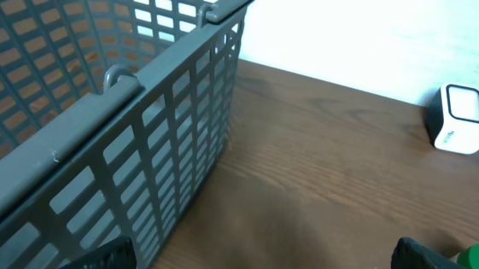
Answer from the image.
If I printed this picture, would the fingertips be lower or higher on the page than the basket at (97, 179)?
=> lower
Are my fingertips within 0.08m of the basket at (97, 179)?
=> no
